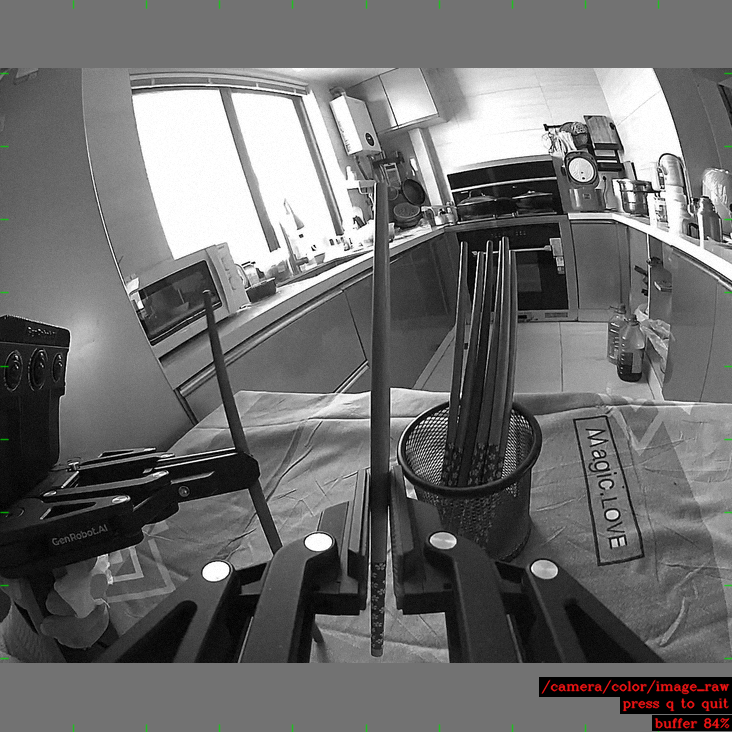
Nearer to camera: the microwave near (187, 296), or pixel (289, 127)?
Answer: microwave near (187, 296)
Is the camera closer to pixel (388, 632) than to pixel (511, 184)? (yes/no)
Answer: yes
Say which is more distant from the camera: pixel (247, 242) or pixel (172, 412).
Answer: pixel (247, 242)
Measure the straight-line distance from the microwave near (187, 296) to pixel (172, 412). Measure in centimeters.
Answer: 47.6
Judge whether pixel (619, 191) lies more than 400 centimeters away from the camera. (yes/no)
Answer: no
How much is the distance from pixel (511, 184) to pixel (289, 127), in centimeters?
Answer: 175.7
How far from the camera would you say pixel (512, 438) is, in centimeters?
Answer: 20.5
